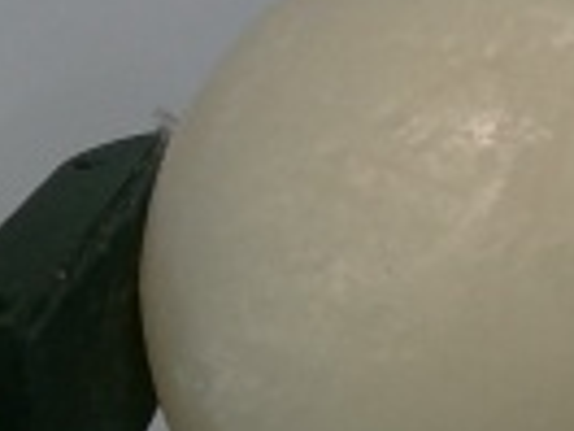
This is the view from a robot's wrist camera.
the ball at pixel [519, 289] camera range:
6.6 cm.
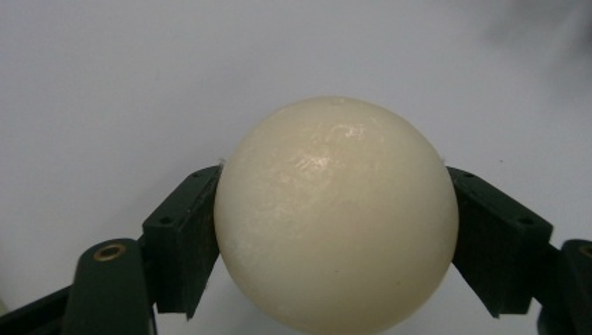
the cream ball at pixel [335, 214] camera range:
6.7 cm.
